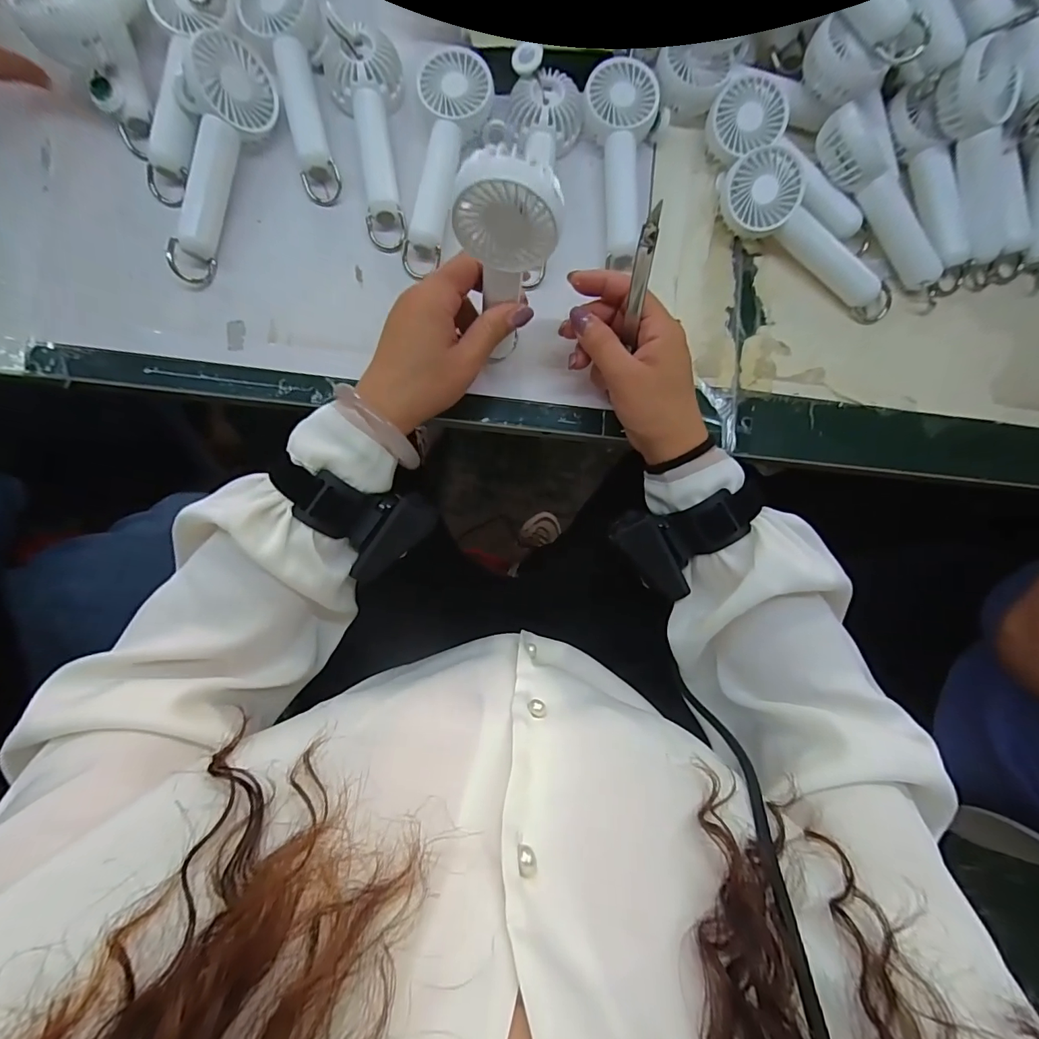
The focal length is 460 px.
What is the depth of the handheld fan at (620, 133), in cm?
36.6
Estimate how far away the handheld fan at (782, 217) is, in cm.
36.3
